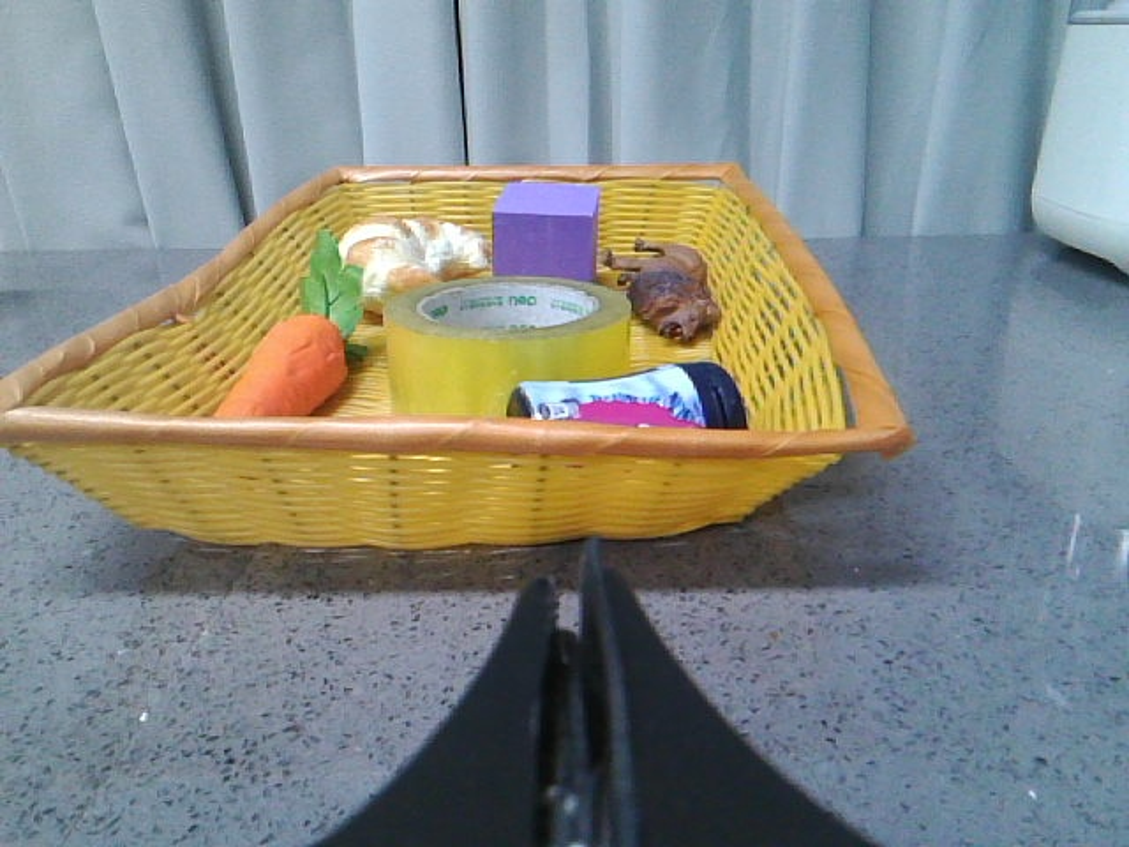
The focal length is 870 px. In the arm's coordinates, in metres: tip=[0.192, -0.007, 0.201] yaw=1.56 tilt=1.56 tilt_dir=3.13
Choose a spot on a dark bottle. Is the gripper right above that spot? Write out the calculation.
Dark bottle: at (634, 401)
Where the gripper would land: below the picture
Gap right in the picture: about 0.020 m
Gap up in the picture: about 0.182 m
Picture right, in the arm's axes = (cos(yaw), sin(yaw)) = (cos(1.56), sin(1.56)) = (0.011, 1.000)
Picture up, in the arm's axes = (-sin(yaw), cos(yaw)) = (-1.000, 0.011)
Move = gap right * picture right + gap up * picture up = 0.020 * (0.011, 1.000) + 0.182 * (-1.000, 0.011) = (-0.182, 0.022) m
New position = tip + move = (0.192, -0.007) + (-0.182, 0.022) = (0.010, 0.015) m
Length of the move = sqrt((-0.182)^2 + 0.022^2) = 0.183 m
Lined up (within 0.02 m)? 0.183 >= 0.02, so no
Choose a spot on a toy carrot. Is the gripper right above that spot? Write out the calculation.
Toy carrot: at (291, 362)
Where the gripper would land: below the picture
Gap right in the picture: about -0.125 m
Gap up in the picture: about 0.266 m
Picture right, in the arm's axes = (cos(yaw), sin(yaw)) = (cos(1.56), sin(1.56)) = (0.011, 1.000)
Picture up, in the arm's axes = (-sin(yaw), cos(yaw)) = (-1.000, 0.011)
Move = gap right * picture right + gap up * picture up = -0.125 * (0.011, 1.000) + 0.266 * (-1.000, 0.011) = (-0.267, -0.122) m
New position = tip + move = (0.192, -0.007) + (-0.267, -0.122) = (-0.075, -0.129) m
Length of the move = sqrt((-0.267)^2 + (-0.122)^2) = 0.294 m
Lined up (within 0.02 m)? 0.294 >= 0.02, so no
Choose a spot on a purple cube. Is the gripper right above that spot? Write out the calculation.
Purple cube: at (544, 228)
Where the gripper would land: below the picture
Gap right in the picture: about -0.015 m
Gap up in the picture: about 0.407 m
Picture right, in the arm's axes = (cos(yaw), sin(yaw)) = (cos(1.56), sin(1.56)) = (0.011, 1.000)
Picture up, in the arm's axes = (-sin(yaw), cos(yaw)) = (-1.000, 0.011)
Move = gap right * picture right + gap up * picture up = -0.015 * (0.011, 1.000) + 0.407 * (-1.000, 0.011) = (-0.407, -0.011) m
New position = tip + move = (0.192, -0.007) + (-0.407, -0.011) = (-0.215, -0.018) m
Length of the move = sqrt((-0.407)^2 + (-0.011)^2) = 0.407 m
Lined up (within 0.02 m)? 0.407 >= 0.02, so no
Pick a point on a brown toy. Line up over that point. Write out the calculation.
Brown toy: at (671, 292)
Where the gripper would land: below the picture
Gap right in the picture: about 0.053 m
Gap up in the picture: about 0.367 m
Picture right, in the arm's axes = (cos(yaw), sin(yaw)) = (cos(1.56), sin(1.56)) = (0.011, 1.000)
Picture up, in the arm's axes = (-sin(yaw), cos(yaw)) = (-1.000, 0.011)
Move = gap right * picture right + gap up * picture up = 0.053 * (0.011, 1.000) + 0.367 * (-1.000, 0.011) = (-0.366, 0.057) m
New position = tip + move = (0.192, -0.007) + (-0.366, 0.057) = (-0.174, 0.050) m
Length of the move = sqrt((-0.366)^2 + 0.057^2) = 0.370 m
Already lined up (within 0.02 m)? 0.370 >= 0.02, so no
